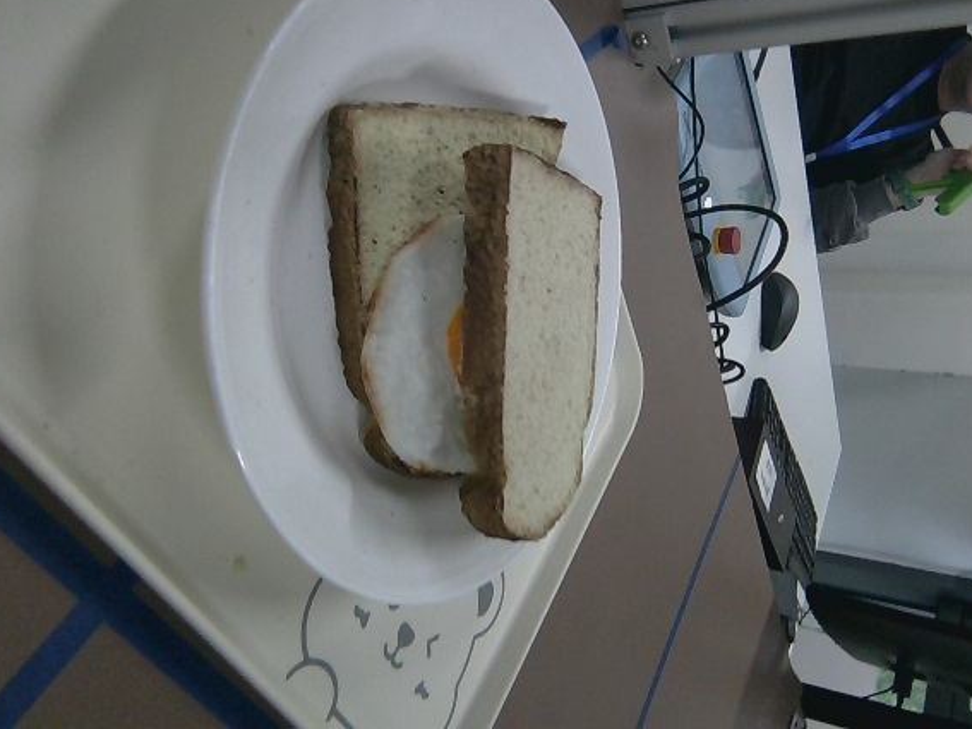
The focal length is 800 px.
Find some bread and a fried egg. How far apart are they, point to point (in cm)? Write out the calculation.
Bread: pixel (532, 215), depth ≈ 26.8 cm
Fried egg: pixel (410, 355), depth ≈ 26.8 cm
Difference in the image plane ≈ 6.3 cm
Depth difference = 26.8 − 26.8 = 0.0 cm
Straight-line distance = √(difference in the image plane² + depth difference²) = √(6.3² + 0.0²) = 6.3 cm
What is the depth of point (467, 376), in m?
0.267
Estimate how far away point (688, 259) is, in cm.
55.0
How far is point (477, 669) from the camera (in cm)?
36.0
